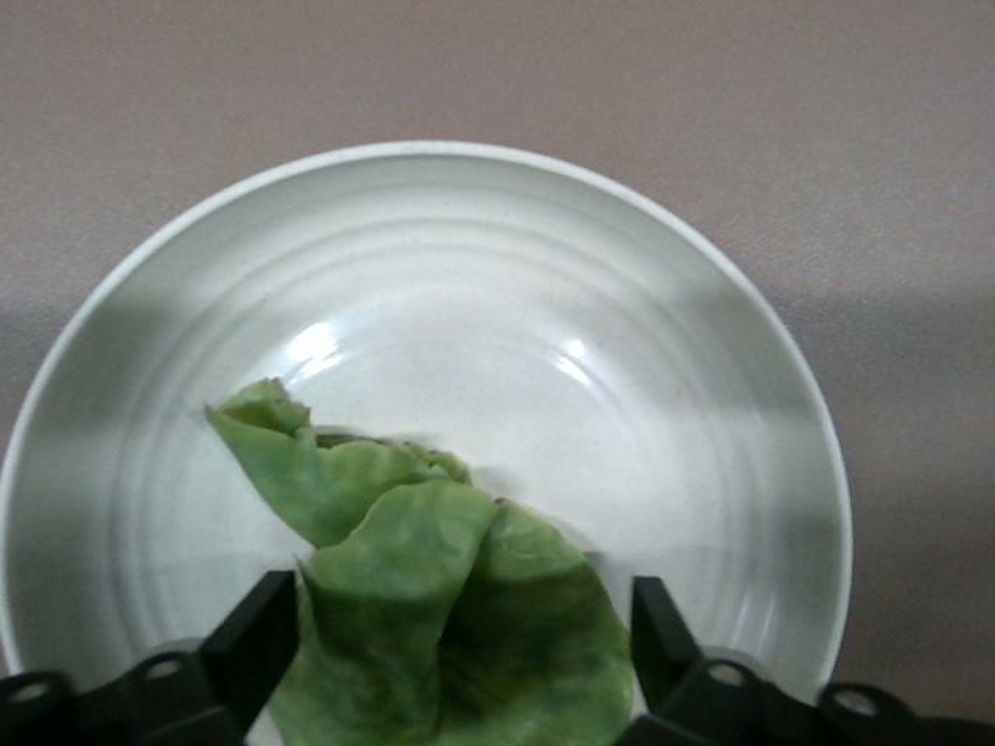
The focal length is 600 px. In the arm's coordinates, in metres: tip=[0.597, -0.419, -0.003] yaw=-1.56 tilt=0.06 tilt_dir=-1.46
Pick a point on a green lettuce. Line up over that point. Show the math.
Green lettuce: pixel (457, 625)
Spot straight below the gripper: (464, 607)
Offset right in the image ≈ -0.002 m
Offset up in the image ≈ 0.002 m
Image right, in the arm's axes = (cos(yaw), sin(yaw)) = (cos(-1.56), sin(-1.56)) = (0.011, -1.000)
Image up, in the arm's axes = (-sin(yaw), cos(yaw)) = (1.000, 0.011)
Move = offset right × image right + offset up × image up = -0.002 × (0.011, -1.000) + 0.002 × (1.000, 0.011) = (0.002, 0.002) m
New position = tip + move = (0.597, -0.419) + (0.002, 0.002) = (0.599, -0.417) m
Length of the move = √(0.002² + 0.002²) = 0.003 m
Already lined up (within 0.02 m)? 0.003 < 0.02, so yes
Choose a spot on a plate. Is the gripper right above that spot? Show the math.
Plate: pixel (492, 303)
Spot straight below the gripper: (464, 607)
Offset right in the image ≈ 0.009 m
Offset up in the image ≈ 0.082 m
Image right, in the arm's axes = (cos(yaw), sin(yaw)) = (cos(-1.56), sin(-1.56)) = (0.011, -1.000)
Image up, in the arm's axes = (-sin(yaw), cos(yaw)) = (1.000, 0.011)
Move = offset right × image right + offset up × image up = 0.009 × (0.011, -1.000) + 0.082 × (1.000, 0.011) = (0.082, -0.008) m
New position = tip + move = (0.597, -0.419) + (0.082, -0.008) = (0.679, -0.427) m
Length of the move = √(0.082² + (-0.008)²) = 0.082 m
Lined up (within 0.02 m)? 0.082 ≥ 0.02, so no
